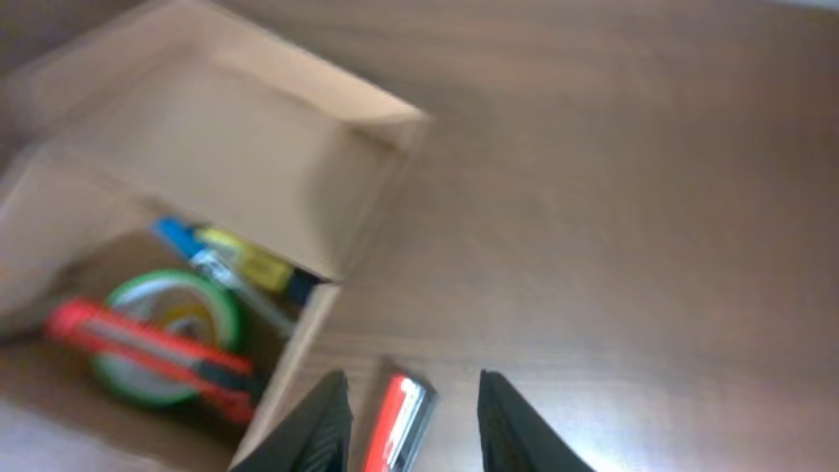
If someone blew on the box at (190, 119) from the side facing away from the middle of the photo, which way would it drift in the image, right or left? Right
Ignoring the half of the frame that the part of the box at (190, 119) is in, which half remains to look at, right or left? Right
